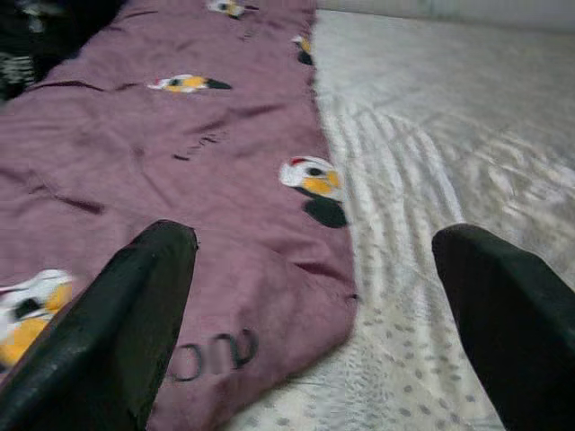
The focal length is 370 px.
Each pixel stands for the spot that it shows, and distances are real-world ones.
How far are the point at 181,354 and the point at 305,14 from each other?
1.009 m

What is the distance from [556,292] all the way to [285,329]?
8.86 inches

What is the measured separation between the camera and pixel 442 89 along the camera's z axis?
77.4 centimetres

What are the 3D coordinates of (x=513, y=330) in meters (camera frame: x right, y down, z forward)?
(0.042, 0.022, 0.069)

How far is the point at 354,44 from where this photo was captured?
963 millimetres

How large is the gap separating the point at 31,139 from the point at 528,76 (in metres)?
1.024

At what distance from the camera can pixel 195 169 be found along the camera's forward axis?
447mm

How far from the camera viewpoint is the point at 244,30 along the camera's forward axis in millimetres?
872

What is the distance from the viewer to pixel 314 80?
0.759 metres

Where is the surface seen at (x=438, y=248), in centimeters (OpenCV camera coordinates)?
(4.2, 1.0, 10.2)

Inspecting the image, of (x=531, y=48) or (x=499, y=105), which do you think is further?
(x=531, y=48)

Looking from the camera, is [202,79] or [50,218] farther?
[202,79]

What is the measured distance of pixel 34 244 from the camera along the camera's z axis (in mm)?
340

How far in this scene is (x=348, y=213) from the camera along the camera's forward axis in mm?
448

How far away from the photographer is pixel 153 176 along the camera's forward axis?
1.397 ft

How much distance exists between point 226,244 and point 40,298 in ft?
0.501

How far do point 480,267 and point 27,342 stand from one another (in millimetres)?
307

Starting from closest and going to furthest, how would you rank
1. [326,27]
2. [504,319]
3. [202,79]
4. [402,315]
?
[504,319] < [402,315] < [202,79] < [326,27]

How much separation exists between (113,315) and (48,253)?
334mm

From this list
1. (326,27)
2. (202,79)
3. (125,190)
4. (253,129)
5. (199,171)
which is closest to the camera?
(125,190)

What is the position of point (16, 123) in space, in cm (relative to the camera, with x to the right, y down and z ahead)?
(-38.2, -12.6, 51.2)

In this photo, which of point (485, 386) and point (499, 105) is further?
point (499, 105)

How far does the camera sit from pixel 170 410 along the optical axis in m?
0.210
